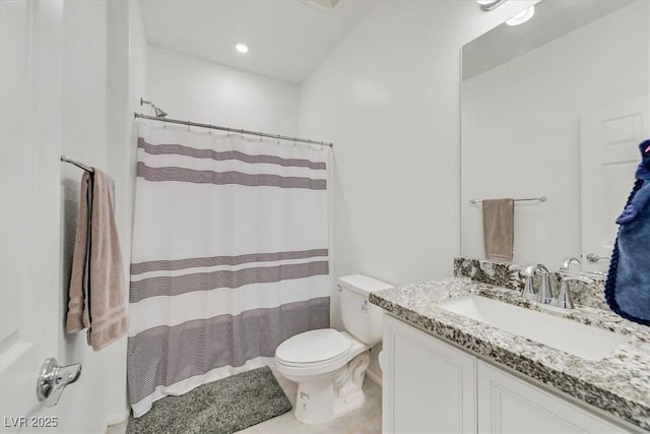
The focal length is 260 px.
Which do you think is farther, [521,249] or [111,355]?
[111,355]

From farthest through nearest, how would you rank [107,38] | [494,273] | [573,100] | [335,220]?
[335,220] → [107,38] → [494,273] → [573,100]

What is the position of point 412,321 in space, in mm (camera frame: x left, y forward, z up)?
(-300, 889, -357)

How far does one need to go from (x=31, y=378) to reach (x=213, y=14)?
234 cm

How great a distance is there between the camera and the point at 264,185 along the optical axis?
6.84 ft

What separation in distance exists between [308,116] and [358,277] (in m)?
1.82

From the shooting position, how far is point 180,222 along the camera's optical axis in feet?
5.87

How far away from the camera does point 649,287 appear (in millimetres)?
624

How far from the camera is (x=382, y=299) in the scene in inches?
40.2

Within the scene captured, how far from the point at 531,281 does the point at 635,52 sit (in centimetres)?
82

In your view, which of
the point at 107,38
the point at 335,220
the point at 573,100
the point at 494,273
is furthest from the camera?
the point at 335,220

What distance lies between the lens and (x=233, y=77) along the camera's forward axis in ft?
8.68

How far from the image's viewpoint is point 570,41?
38.4 inches

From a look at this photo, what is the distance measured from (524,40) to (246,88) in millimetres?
2386

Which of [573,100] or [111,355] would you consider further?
[111,355]

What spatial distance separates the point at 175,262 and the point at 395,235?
1.48 m

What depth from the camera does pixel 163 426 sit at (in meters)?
1.48

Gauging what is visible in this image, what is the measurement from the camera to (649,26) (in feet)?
2.65

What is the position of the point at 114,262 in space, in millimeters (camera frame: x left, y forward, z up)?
(818, 1011, -177)

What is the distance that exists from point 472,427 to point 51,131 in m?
1.27

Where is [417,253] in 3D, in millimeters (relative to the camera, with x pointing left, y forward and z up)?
(-553, 1549, -217)

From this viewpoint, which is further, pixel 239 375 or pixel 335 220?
pixel 335 220

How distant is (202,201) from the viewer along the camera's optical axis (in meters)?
1.87
